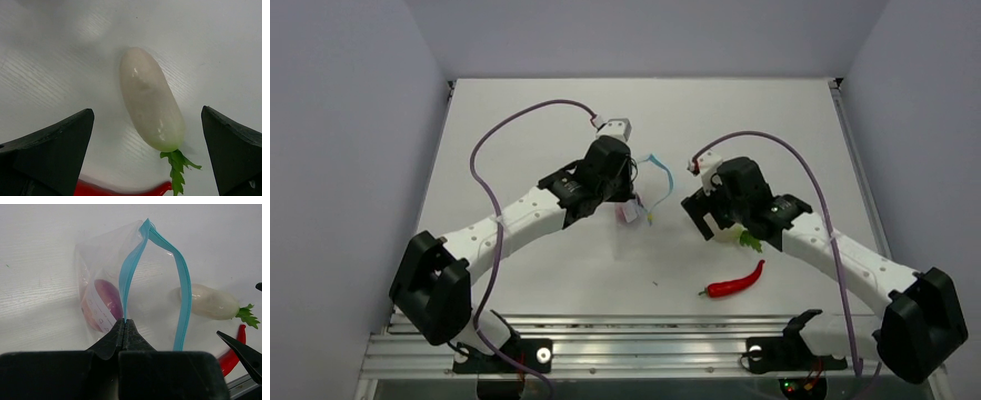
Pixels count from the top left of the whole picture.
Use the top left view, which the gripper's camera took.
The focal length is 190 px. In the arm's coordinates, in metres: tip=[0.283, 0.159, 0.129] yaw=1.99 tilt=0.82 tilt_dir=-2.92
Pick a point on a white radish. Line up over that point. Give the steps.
White radish: at (150, 100)
Going straight down, the gripper lands at: (138, 101)
Gap right in the picture ≈ 0.012 m
Gap up in the picture ≈ 0.001 m
Picture right, in the arm's axes = (cos(yaw), sin(yaw)) = (cos(1.99), sin(1.99)) = (-0.407, 0.913)
Picture up, in the arm's axes = (-sin(yaw), cos(yaw)) = (-0.913, -0.407)
Move = gap right × picture right + gap up × picture up = 0.012 × (-0.407, 0.913) + 0.001 × (-0.913, -0.407) = (-0.006, 0.011) m
Goal = tip + move = (0.283, 0.159) + (-0.006, 0.011) = (0.277, 0.170) m
Distance to move = √((-0.006)² + 0.011²) = 0.013 m
Lined up to begin with (within 0.02 m)? 0.013 < 0.02, so yes
